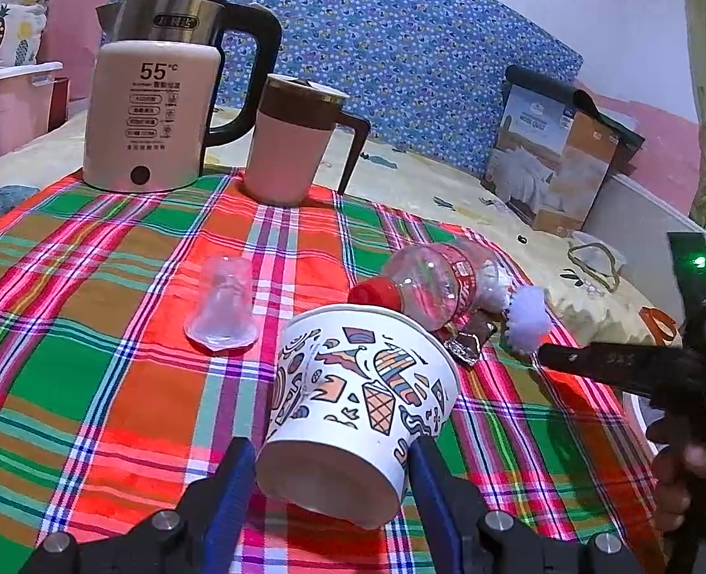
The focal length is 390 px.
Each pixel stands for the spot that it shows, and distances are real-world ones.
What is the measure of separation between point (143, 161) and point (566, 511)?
0.443 metres

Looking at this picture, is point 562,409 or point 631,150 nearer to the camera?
point 562,409

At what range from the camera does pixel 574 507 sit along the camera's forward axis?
6.81 inches

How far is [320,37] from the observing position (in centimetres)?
120.8

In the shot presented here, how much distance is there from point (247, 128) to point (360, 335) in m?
0.361

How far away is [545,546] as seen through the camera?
63 mm

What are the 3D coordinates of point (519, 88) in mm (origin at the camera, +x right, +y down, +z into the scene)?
(665, -819, 1310)

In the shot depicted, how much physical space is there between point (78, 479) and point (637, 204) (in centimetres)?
164.3

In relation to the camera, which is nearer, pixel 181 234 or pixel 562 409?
pixel 562 409

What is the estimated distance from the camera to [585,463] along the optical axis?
0.209 metres

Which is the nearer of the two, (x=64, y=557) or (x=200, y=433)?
(x=64, y=557)

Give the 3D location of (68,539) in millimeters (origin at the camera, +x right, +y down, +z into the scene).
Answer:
(-61, 51, 52)

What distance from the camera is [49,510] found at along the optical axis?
3.51 inches

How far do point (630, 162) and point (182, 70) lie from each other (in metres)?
1.657

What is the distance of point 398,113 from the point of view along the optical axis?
1423mm

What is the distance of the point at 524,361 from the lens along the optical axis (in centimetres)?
29.2

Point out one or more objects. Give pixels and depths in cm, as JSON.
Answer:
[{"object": "patterned white paper cup", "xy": [358, 410], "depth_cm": 11.0}]

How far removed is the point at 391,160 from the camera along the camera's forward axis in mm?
1330
